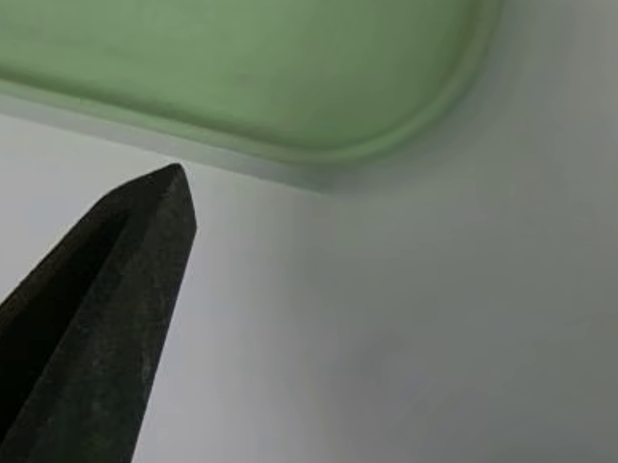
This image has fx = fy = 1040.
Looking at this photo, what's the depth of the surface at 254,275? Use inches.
9.0 inches
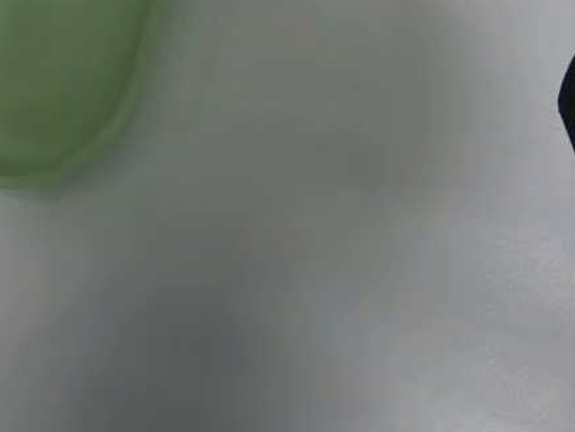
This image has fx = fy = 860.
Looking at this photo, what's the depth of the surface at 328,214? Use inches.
8.5 inches
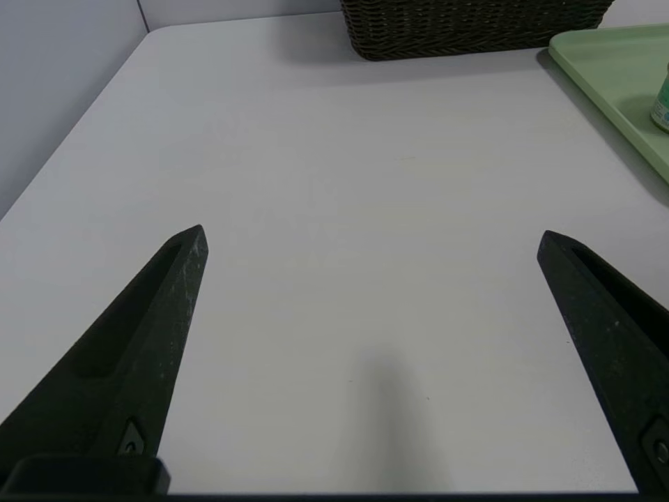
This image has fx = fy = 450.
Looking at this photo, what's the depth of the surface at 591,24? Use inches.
16.5 inches
